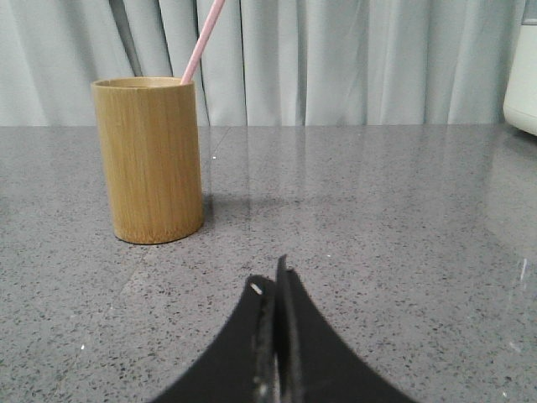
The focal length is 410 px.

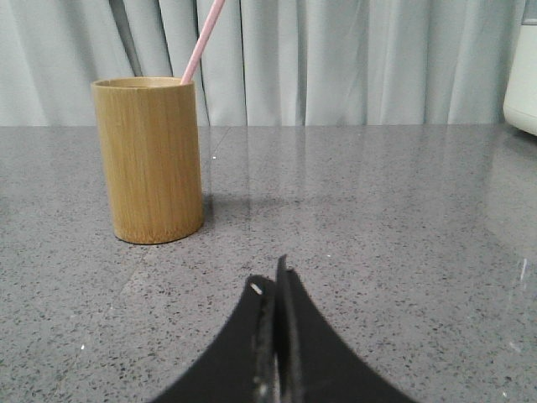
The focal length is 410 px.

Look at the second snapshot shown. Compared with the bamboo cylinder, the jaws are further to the right in the image.
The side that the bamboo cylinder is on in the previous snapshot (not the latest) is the left.
